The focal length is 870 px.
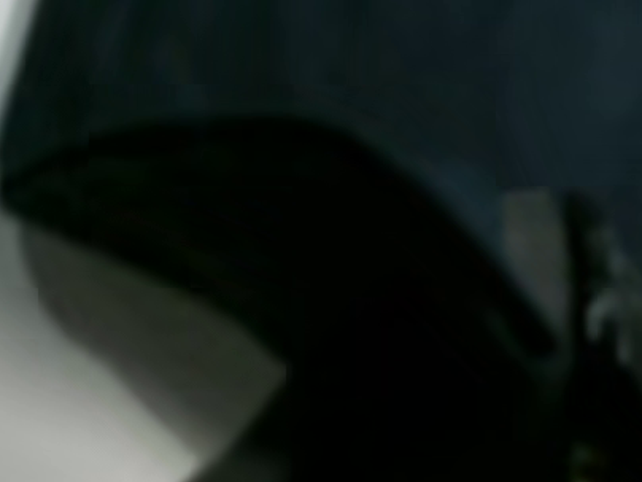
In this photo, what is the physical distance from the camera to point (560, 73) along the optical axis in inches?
9.21

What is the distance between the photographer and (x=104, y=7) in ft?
0.692

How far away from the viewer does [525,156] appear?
22.6cm

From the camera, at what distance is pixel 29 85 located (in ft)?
0.667

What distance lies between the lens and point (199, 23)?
0.708ft

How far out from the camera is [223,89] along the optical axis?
0.701 ft

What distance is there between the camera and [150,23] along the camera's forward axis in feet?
0.699

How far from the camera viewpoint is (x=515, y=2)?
0.236 m

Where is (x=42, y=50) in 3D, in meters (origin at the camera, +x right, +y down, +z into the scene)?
(-0.058, -0.041, 0.206)

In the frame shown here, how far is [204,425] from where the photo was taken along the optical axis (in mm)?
191

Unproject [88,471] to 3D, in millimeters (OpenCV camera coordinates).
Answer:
(-45, 47, 187)
